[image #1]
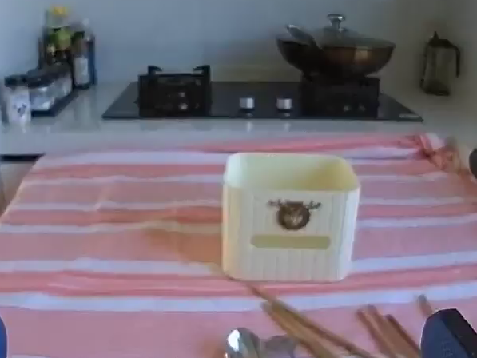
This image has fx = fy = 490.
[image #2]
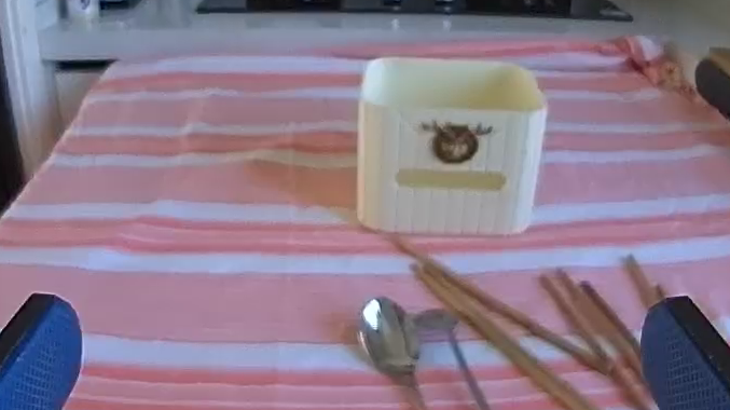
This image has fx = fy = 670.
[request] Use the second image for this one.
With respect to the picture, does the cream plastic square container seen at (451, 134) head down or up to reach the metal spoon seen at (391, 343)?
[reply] Down.
